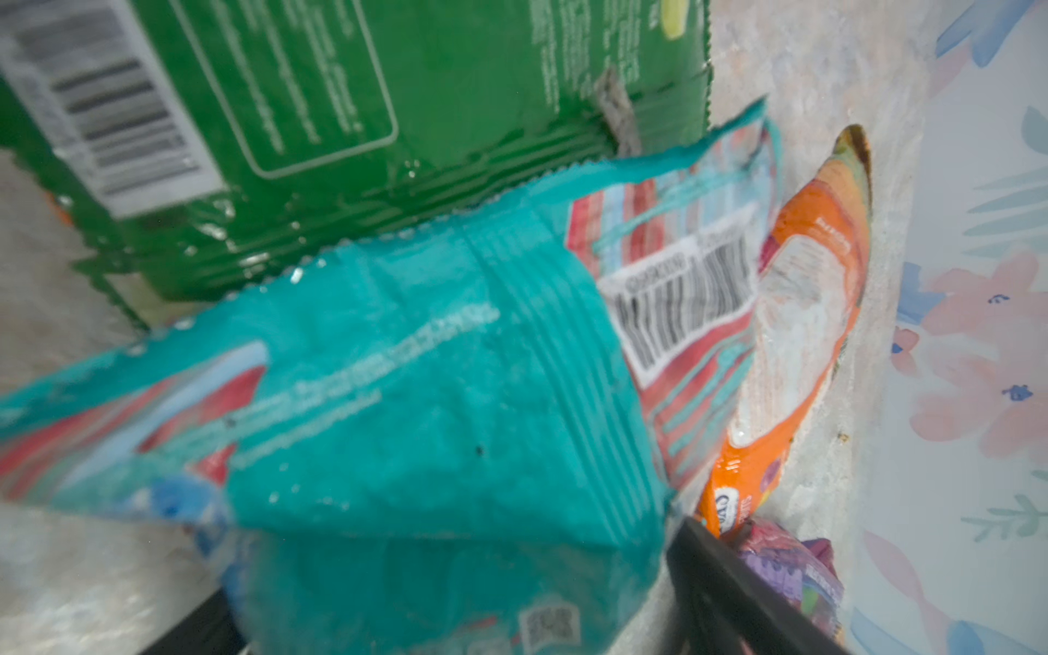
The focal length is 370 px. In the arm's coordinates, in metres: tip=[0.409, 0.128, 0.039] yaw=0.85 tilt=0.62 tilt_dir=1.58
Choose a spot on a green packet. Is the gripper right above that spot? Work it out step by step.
Green packet: pixel (340, 114)
Going straight down, the gripper lands at: (453, 491)
Gap right in the image ≈ -0.036 m
Gap up in the image ≈ 0.082 m
Image right, in the arm's axes = (cos(yaw), sin(yaw)) = (cos(0.85), sin(0.85)) = (0.660, 0.751)
Image up, in the arm's axes = (-sin(yaw), cos(yaw)) = (-0.751, 0.660)
Move = gap right * image right + gap up * image up = -0.036 * (0.660, 0.751) + 0.082 * (-0.751, 0.660) = (-0.085, 0.027) m
New position = tip + move = (0.409, 0.128) + (-0.085, 0.027) = (0.324, 0.155) m
Length of the move = sqrt((-0.085)^2 + 0.027^2) = 0.089 m
Lined up (within 0.02 m)? 0.089 >= 0.02, so no
